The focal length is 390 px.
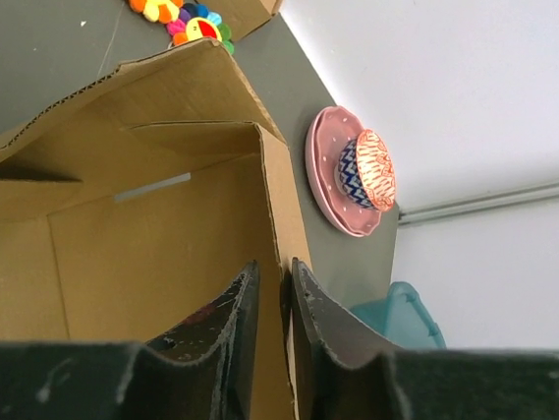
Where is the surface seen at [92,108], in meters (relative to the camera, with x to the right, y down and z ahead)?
(-0.078, -0.042, 0.161)

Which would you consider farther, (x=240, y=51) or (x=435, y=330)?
(x=435, y=330)

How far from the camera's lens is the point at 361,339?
0.076 metres

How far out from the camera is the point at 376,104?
677 mm

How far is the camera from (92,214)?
24.6 cm

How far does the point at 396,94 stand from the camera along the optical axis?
2.139ft

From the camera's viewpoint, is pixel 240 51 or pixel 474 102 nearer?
pixel 240 51

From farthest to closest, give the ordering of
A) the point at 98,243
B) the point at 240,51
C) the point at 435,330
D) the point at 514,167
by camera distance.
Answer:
the point at 514,167, the point at 435,330, the point at 240,51, the point at 98,243

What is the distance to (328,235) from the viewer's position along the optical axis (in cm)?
55.3

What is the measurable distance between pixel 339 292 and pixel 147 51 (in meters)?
0.386

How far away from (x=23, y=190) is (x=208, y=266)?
0.104 metres

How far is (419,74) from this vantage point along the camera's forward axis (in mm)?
613

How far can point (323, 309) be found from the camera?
0.313 ft

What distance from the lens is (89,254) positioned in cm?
24.8

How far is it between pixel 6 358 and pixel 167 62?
127 millimetres

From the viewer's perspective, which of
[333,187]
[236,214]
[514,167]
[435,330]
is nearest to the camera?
[236,214]

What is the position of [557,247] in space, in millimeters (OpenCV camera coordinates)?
(465, 62, 630)

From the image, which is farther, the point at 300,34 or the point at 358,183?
the point at 300,34

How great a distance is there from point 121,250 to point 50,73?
15.2cm

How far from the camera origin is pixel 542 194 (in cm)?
69.3

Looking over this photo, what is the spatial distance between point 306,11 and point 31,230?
0.503 m

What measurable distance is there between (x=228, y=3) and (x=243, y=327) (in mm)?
421

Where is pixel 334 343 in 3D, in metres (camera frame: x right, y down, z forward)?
(0.011, 0.026, 0.074)
